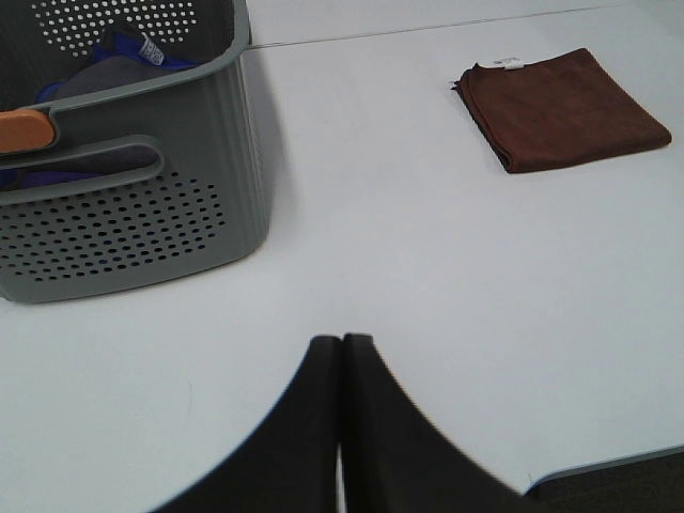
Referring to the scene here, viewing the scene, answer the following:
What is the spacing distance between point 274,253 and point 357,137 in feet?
0.513

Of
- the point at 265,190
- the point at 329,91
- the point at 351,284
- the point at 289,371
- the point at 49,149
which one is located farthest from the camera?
the point at 329,91

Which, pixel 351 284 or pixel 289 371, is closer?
pixel 289 371

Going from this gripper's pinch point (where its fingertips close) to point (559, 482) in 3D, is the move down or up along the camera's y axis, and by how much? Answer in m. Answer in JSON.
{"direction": "down", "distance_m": 0.114}

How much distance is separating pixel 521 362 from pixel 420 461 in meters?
0.311

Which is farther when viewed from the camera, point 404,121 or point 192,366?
point 404,121

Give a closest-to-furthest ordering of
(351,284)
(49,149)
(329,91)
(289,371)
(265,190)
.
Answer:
(49,149) < (289,371) < (351,284) < (265,190) < (329,91)

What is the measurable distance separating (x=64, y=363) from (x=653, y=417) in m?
0.390

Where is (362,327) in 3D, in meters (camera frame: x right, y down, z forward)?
(0.016, 0.068, 0.378)

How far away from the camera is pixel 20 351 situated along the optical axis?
381 millimetres

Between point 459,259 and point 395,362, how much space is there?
10.9 centimetres

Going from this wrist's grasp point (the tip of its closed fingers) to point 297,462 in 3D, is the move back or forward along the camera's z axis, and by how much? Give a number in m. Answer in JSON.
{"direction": "back", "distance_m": 0.051}

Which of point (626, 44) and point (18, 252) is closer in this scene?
point (18, 252)

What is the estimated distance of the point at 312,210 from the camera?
45.3cm

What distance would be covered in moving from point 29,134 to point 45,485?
0.209 m

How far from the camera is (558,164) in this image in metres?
0.469

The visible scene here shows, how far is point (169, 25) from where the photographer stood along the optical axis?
53.9cm

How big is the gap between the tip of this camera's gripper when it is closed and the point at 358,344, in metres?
0.013

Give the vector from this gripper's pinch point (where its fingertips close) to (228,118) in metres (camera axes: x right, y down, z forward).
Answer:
(-0.066, -0.100, 0.193)

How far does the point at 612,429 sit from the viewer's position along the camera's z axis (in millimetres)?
327

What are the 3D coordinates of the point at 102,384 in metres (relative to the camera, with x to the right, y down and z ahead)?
(-0.162, 0.103, 0.362)

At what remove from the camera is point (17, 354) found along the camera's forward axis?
0.380 m

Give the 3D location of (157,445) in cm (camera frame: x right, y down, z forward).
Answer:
(-11.4, 13.3, 33.3)

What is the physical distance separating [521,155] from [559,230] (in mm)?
79

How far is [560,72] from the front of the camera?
545 mm

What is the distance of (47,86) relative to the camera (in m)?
0.534

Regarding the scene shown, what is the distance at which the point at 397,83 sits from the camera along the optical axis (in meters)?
0.563
